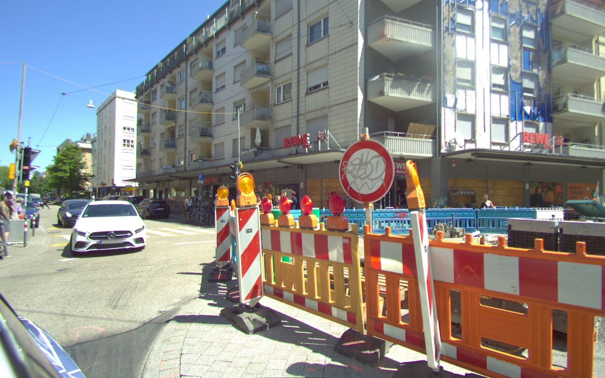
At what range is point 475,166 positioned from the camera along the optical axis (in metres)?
16.4

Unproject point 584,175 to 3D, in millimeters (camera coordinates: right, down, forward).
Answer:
(17723, -724, 19395)

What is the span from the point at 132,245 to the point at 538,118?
852 inches

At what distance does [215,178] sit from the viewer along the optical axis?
25.8 metres

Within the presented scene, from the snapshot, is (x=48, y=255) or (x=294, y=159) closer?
(x=48, y=255)

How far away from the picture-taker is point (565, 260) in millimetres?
8041

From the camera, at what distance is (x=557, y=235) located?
11039 mm

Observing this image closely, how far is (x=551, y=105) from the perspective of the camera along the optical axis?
18568 mm

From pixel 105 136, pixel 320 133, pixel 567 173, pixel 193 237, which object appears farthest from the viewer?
pixel 105 136

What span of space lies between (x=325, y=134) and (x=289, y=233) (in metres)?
5.92

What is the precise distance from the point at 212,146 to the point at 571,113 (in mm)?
23860

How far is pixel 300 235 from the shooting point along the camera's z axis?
1369 centimetres

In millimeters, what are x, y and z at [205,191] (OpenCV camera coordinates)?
(-8273, 326, 28083)

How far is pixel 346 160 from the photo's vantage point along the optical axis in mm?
15887

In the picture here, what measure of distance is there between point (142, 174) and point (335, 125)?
2931 cm

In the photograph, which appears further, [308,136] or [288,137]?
[288,137]

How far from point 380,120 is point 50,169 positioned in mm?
80032

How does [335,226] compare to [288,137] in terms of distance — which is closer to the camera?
[335,226]

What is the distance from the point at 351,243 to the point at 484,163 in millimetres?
9821

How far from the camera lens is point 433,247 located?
10336 millimetres

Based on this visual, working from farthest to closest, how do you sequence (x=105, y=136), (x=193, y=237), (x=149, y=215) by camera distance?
1. (x=105, y=136)
2. (x=149, y=215)
3. (x=193, y=237)

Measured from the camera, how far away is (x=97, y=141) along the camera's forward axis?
56.3 m

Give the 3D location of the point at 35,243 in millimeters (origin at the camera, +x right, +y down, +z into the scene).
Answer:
(-9621, 1997, 11514)
